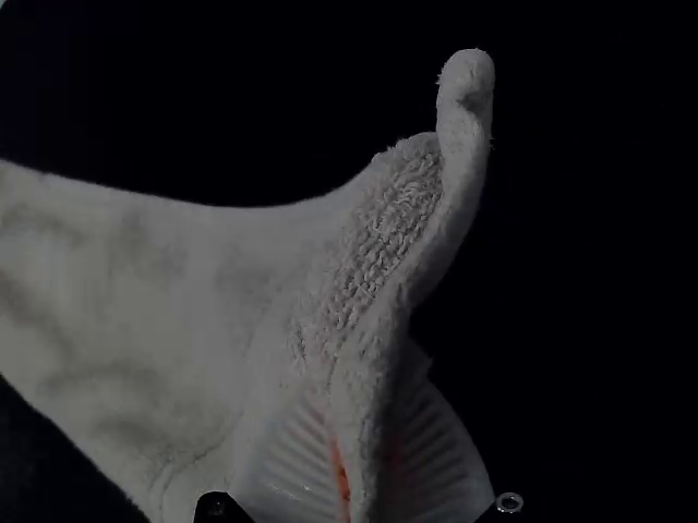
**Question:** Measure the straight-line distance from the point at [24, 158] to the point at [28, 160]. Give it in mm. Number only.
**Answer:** 8

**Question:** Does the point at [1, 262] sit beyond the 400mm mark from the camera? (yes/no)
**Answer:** no

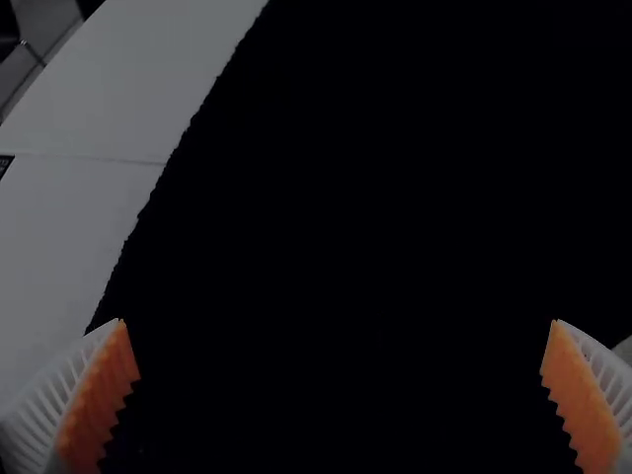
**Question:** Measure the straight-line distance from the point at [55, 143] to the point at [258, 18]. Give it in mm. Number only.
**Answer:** 181

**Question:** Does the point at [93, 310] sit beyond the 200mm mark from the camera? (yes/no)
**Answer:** yes

